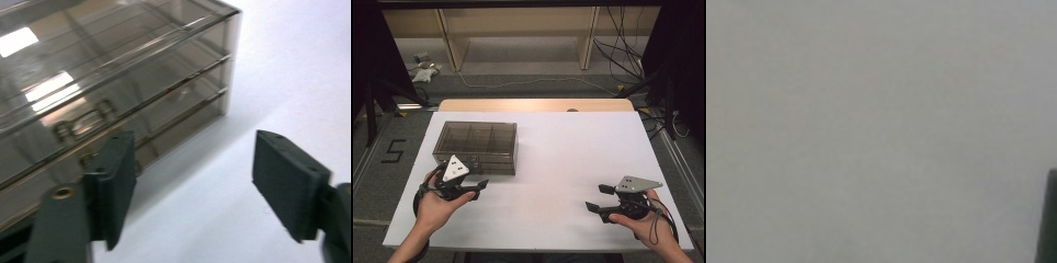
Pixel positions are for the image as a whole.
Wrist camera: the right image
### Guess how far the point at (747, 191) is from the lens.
About 19.4 centimetres

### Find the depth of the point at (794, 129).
About 21.5 centimetres

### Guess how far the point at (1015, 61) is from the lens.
About 23.7 centimetres

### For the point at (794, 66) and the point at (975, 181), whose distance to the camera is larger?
The point at (794, 66)

